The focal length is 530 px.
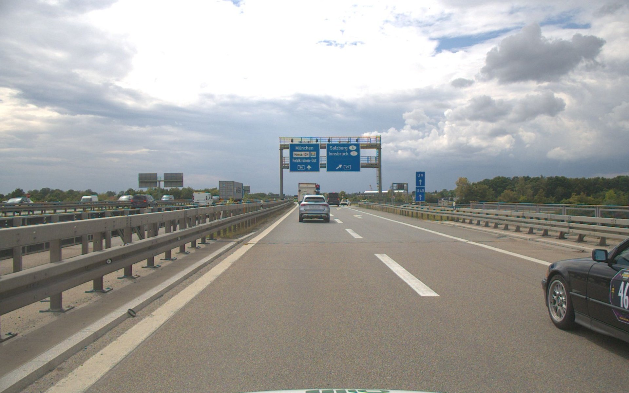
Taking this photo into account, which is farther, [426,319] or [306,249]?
[306,249]

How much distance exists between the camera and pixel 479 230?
2434 centimetres

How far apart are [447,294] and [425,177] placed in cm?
3897

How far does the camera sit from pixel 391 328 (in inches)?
244

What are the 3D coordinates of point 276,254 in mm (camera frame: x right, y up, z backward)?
(-1116, -1508, -13589)

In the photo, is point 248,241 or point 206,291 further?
point 248,241

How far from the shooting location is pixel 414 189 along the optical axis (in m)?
46.5

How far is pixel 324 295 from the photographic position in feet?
26.9

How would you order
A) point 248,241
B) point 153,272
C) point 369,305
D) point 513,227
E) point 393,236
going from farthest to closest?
point 513,227, point 393,236, point 248,241, point 153,272, point 369,305

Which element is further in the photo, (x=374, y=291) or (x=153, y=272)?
(x=153, y=272)

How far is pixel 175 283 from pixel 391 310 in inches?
148

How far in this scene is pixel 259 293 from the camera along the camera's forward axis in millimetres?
8406

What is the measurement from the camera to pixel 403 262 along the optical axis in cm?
1217

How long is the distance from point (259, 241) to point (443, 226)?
13054mm

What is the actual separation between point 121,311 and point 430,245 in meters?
11.5

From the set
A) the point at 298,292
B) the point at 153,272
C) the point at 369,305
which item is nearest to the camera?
the point at 369,305

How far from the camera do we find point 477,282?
31.1 ft

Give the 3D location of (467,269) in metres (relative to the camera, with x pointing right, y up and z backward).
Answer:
(3.15, -1.54, -11.27)

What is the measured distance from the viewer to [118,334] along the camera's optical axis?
5832mm

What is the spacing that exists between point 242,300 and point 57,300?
2441mm

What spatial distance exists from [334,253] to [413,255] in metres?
2.07

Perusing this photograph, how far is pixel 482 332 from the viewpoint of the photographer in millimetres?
5913

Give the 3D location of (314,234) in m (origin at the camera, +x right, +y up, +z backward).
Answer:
(-0.18, -1.59, -21.10)
